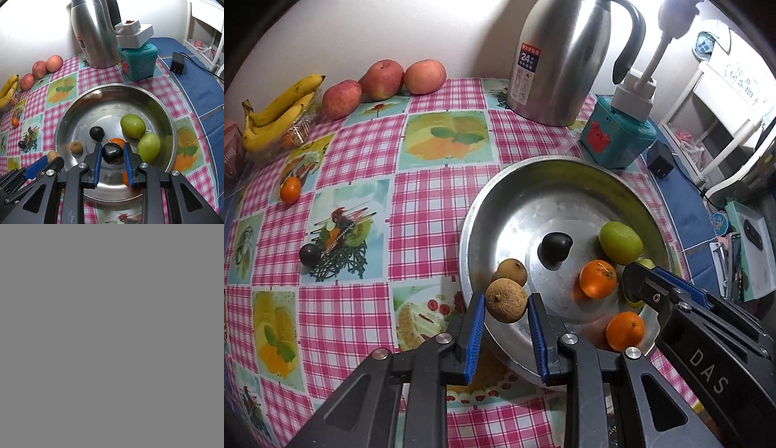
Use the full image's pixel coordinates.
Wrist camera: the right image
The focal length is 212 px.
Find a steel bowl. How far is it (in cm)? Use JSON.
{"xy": [500, 179], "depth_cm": 18.8}
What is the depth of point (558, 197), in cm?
23.0
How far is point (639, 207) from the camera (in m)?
0.22
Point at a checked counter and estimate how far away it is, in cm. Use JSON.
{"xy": [438, 214], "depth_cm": 20.3}
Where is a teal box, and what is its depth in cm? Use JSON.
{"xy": [617, 138], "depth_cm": 21.5}
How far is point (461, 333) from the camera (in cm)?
8.2
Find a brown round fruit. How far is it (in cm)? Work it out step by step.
Position in the image: (506, 305)
Opposite edges: (490, 284), (522, 316)
Apparent span = √((522 - 490)² + (316 - 284)²) = 45 px
True span ≈ 2.6 cm
Distance = focal length · true span / apparent span = 212 · 2.6 / 45 = 12.2 cm
